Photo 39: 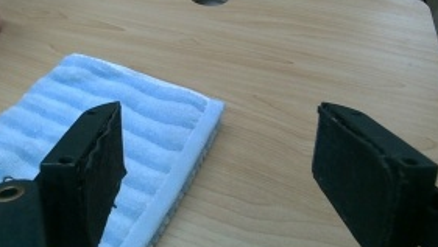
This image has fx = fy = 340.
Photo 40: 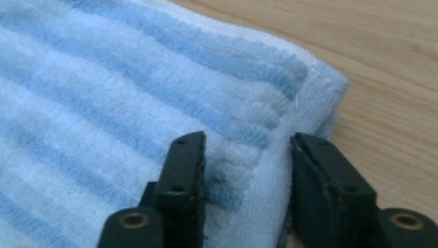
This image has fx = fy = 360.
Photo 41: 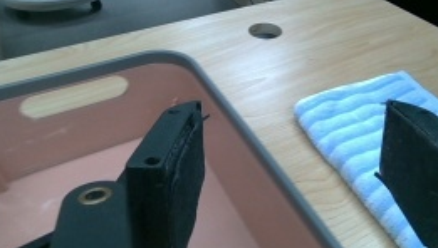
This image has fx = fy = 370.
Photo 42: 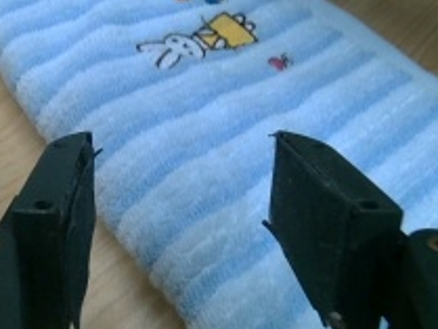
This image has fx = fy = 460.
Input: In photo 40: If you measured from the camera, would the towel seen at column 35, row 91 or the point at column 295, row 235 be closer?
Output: the point at column 295, row 235
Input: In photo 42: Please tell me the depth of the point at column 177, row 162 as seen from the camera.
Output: 0.153 m
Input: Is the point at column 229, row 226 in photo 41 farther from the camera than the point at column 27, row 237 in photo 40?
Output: yes
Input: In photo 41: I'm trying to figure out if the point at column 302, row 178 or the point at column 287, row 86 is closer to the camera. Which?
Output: the point at column 302, row 178
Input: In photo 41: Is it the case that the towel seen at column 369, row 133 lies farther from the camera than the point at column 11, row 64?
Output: no
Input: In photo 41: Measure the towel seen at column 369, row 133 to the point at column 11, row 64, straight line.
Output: 0.434 m
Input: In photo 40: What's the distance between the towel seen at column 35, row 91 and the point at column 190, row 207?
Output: 0.080 m
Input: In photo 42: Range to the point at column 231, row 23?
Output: 0.212 m
